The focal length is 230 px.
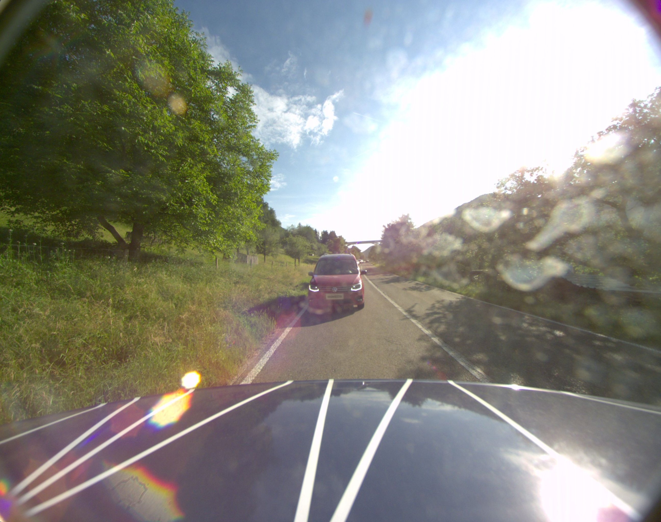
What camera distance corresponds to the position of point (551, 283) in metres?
8.81

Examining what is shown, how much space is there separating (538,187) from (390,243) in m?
27.4

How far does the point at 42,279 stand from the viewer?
5.04 metres

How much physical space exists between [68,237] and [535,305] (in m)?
19.6

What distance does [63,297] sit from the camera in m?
5.08

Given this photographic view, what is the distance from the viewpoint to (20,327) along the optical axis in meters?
3.73

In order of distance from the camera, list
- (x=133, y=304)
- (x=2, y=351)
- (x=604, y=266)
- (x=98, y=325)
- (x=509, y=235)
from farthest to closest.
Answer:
(x=509, y=235), (x=604, y=266), (x=133, y=304), (x=98, y=325), (x=2, y=351)

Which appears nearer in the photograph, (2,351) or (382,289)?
(2,351)

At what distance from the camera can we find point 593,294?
743cm

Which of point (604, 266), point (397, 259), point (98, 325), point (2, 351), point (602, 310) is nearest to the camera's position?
point (2, 351)

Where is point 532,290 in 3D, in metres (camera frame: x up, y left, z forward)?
(-1.10, -8.25, 9.56)

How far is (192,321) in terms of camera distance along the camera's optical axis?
185 inches

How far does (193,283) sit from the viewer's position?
8.61 meters

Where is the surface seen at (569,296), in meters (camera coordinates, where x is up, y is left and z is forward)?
(-1.18, -8.60, 8.42)

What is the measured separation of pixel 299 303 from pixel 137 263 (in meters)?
6.82

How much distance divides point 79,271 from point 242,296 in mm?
4264

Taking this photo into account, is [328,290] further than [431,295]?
No

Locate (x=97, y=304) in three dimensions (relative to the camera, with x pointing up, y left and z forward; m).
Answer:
(-0.89, 5.07, 5.01)

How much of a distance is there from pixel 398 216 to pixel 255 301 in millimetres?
34128

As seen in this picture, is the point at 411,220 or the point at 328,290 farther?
the point at 411,220

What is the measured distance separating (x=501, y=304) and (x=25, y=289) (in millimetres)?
11715

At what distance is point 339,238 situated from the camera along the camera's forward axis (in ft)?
240

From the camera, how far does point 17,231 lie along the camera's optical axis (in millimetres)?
10166
